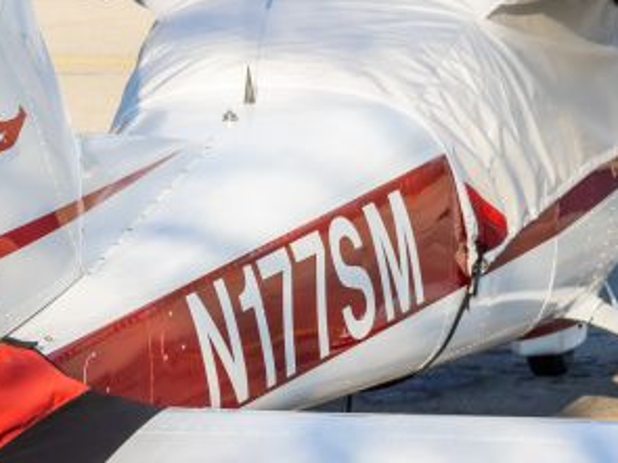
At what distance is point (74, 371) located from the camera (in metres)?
6.18

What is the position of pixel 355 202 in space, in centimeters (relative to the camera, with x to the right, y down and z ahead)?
(16, -10, 741)

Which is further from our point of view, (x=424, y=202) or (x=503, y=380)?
(x=503, y=380)

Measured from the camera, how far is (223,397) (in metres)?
6.76

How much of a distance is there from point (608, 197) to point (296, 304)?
2.57 meters

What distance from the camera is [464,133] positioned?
321 inches

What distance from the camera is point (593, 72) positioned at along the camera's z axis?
9183 millimetres

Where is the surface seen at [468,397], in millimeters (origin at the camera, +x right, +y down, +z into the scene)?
(767, 797, 10517)

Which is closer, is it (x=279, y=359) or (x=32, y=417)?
(x=32, y=417)

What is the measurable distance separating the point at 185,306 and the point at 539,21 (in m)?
2.87

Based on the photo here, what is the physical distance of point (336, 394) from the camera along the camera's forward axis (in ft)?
24.7

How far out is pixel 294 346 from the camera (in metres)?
7.09

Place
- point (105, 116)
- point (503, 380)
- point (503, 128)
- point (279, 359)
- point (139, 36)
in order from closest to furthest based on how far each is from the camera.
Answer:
1. point (279, 359)
2. point (503, 128)
3. point (503, 380)
4. point (105, 116)
5. point (139, 36)

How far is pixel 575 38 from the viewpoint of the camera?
909 centimetres

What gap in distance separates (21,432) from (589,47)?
412 cm

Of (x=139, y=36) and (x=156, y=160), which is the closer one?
(x=156, y=160)

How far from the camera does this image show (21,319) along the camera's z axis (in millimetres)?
6139

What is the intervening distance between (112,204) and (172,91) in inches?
52.1

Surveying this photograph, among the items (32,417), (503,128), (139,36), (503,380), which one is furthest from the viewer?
(139,36)

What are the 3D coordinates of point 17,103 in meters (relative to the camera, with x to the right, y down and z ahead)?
(-0.83, -0.36, 6.25)

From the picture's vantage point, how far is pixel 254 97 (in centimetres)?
782

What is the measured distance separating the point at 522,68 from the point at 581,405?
235 cm

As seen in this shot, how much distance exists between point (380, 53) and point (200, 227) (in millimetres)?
1534
